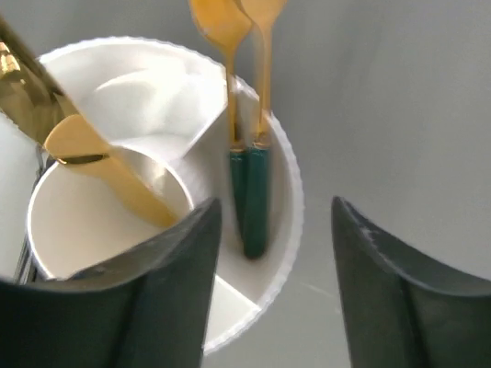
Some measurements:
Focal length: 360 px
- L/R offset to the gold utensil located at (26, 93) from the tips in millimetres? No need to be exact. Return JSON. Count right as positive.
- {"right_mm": -60}
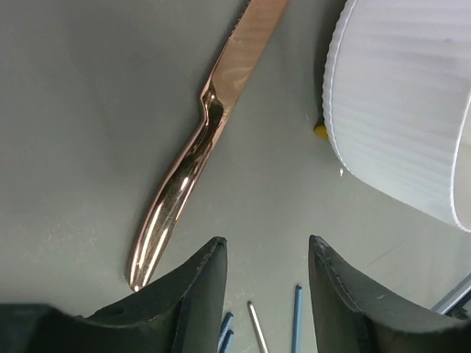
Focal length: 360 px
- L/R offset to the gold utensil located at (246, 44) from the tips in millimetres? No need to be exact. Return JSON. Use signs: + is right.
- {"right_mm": -10}
